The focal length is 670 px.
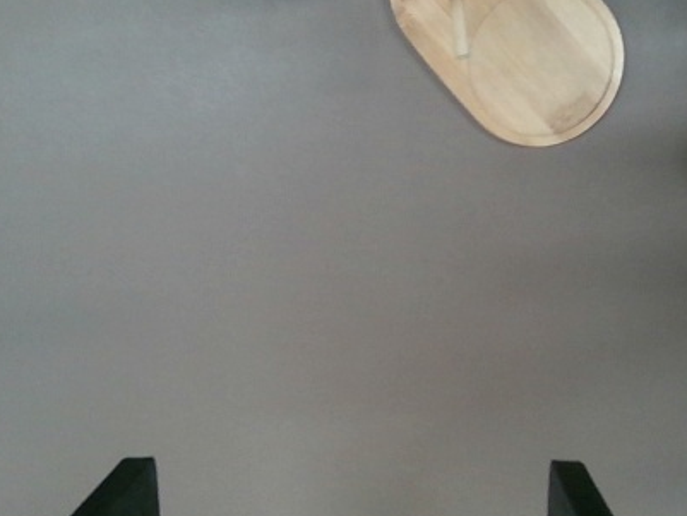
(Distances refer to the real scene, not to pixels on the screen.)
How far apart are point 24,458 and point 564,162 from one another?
1.944 ft

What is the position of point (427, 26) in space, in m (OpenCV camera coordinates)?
(0.069, -0.190, 0.538)

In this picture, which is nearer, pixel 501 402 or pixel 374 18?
pixel 374 18

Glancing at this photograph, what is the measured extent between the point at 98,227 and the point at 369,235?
9.68 inches

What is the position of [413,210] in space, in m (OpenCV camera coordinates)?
(0.063, -0.043, 0.584)

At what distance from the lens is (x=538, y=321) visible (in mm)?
596

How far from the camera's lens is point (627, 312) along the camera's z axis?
0.585 meters

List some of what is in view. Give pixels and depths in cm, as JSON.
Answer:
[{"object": "rack", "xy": [501, 18], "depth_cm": 53.1}]

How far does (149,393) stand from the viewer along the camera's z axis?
65.3 cm

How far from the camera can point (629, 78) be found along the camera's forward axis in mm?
538

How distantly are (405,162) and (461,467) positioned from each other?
0.980 feet

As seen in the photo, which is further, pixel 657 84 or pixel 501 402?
pixel 501 402

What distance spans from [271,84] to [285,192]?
93mm

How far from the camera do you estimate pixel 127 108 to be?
23.25 inches

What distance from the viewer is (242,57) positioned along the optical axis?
0.570 m

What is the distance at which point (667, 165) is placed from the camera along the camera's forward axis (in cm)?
55.2

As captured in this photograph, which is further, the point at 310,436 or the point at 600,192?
the point at 310,436

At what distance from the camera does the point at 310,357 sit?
0.627m
